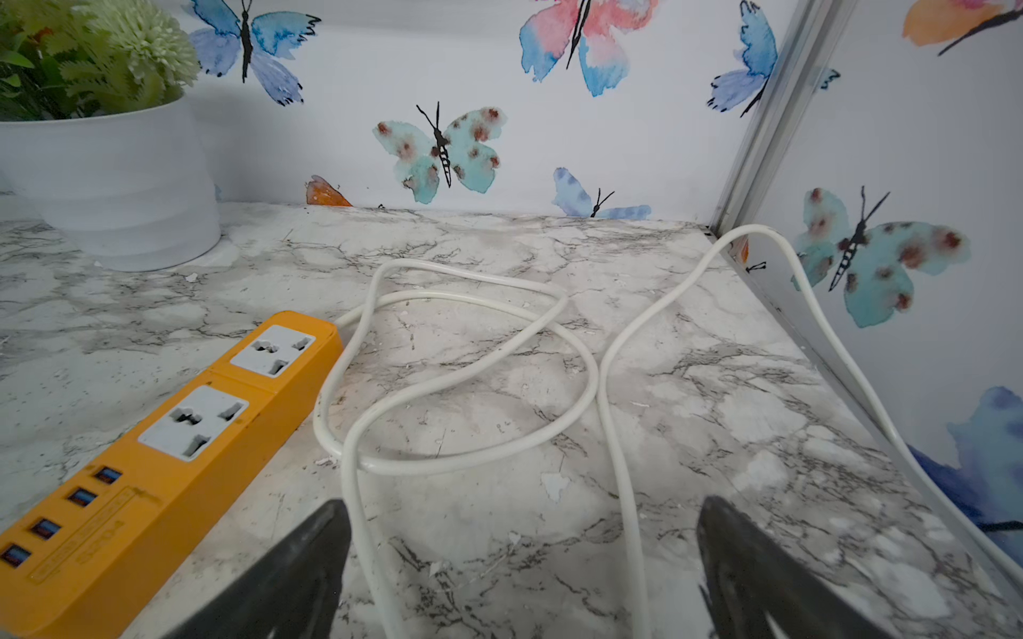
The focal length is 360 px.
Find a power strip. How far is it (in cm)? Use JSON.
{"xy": [97, 547], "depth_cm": 13.3}
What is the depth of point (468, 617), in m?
0.150
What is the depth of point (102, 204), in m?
0.258
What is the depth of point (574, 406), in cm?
21.9
